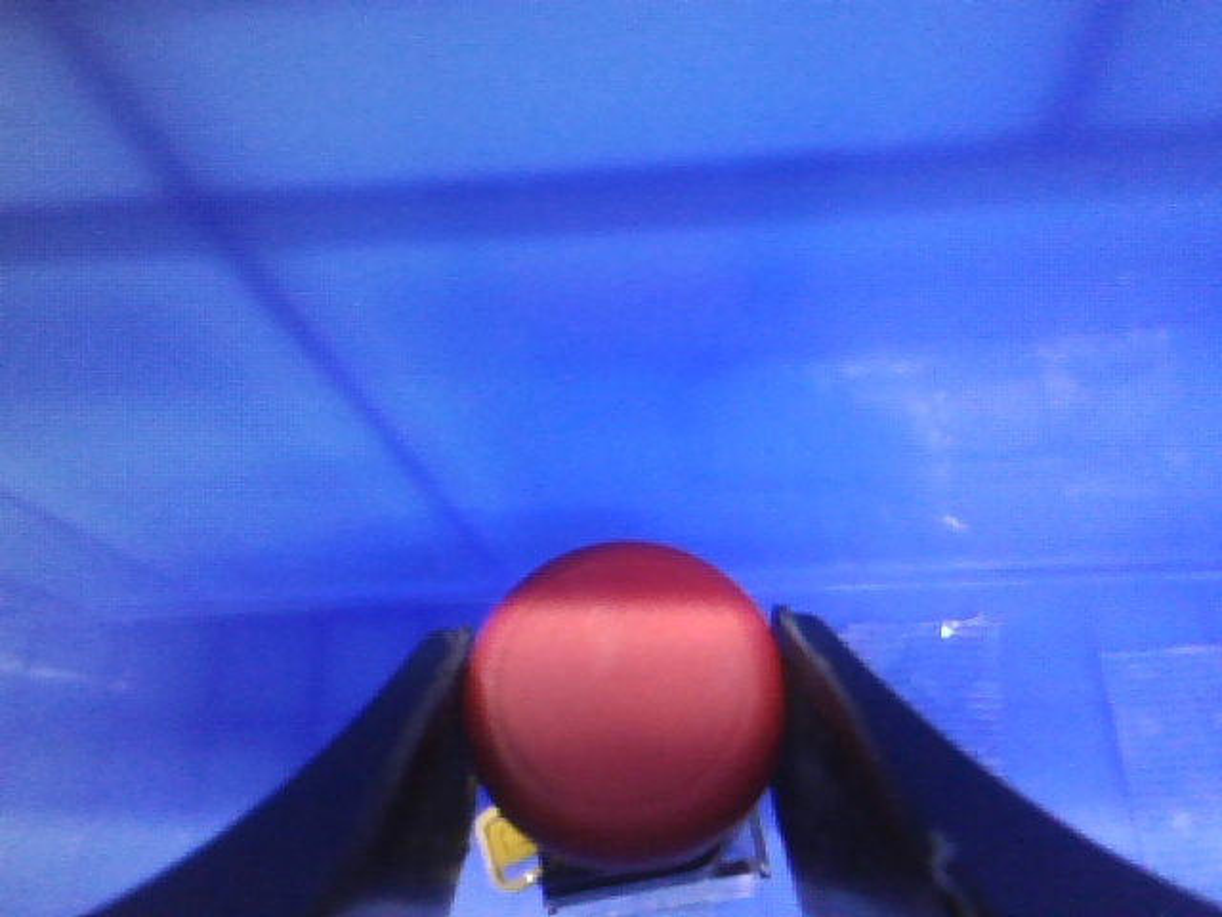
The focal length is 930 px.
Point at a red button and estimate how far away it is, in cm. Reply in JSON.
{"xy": [625, 698], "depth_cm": 10.5}
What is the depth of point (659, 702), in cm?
10.5
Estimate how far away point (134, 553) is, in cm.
18.8
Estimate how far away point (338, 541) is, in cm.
17.8
